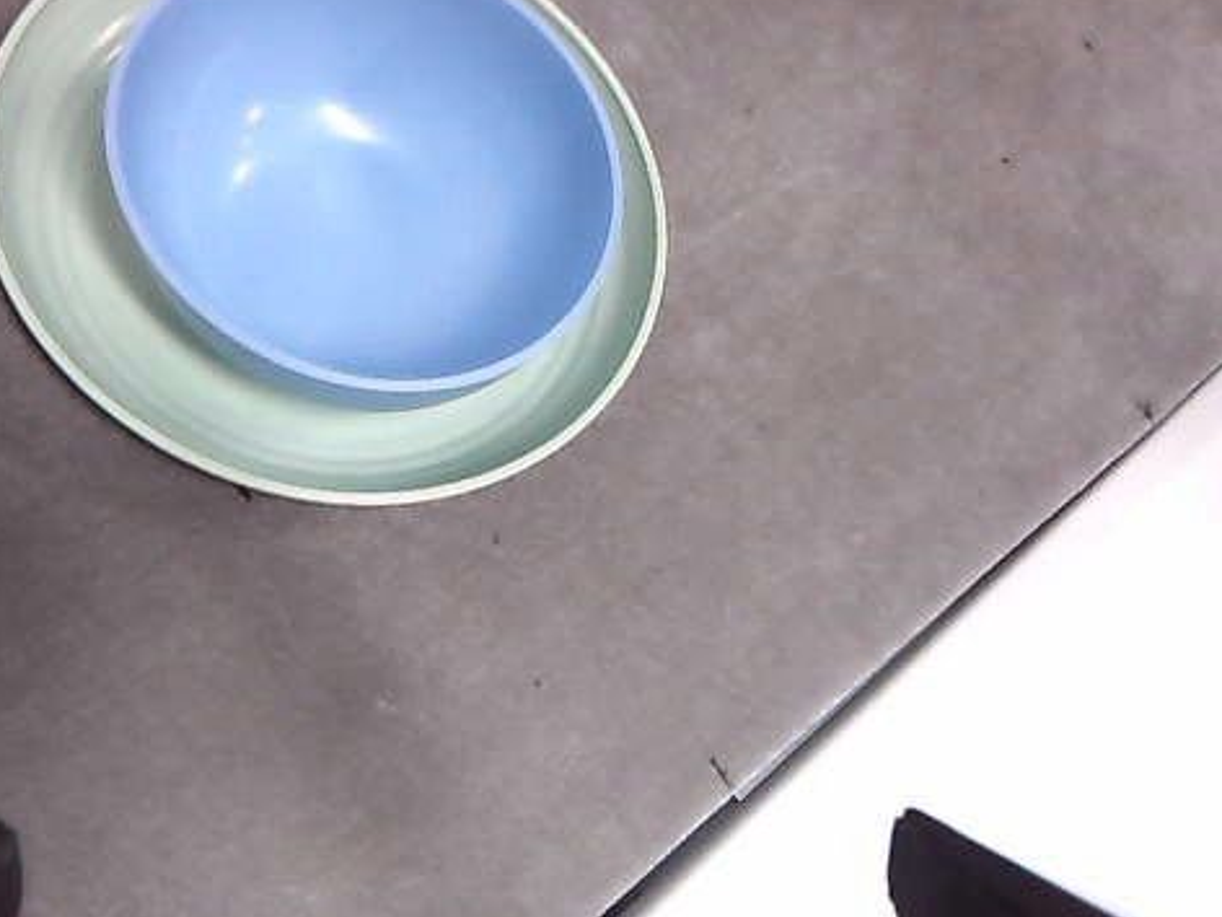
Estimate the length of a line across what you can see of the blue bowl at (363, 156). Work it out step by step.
Actual size ≈ 14.2 cm
Opposite edges: (112, 174), (620, 174)
Apparent size = 620 − 112 = 508 px
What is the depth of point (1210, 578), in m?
0.405
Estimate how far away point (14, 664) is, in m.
0.304
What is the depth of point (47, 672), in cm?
30.5
